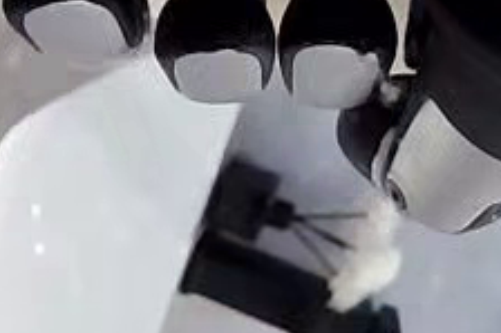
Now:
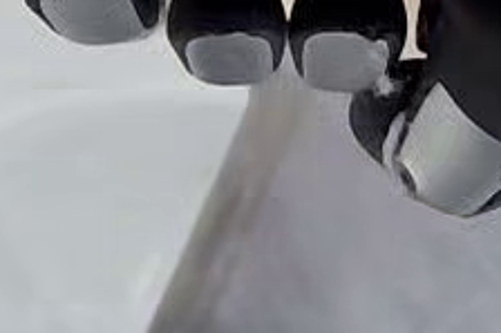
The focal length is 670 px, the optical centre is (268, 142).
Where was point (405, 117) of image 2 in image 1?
on the gripper
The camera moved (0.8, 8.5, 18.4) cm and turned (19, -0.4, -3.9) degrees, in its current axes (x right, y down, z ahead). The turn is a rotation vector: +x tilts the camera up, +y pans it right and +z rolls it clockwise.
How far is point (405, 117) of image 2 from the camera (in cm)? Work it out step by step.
In image 1: it moves with the camera, so can't triangulate
Depth by eye ≈ 10.5 cm
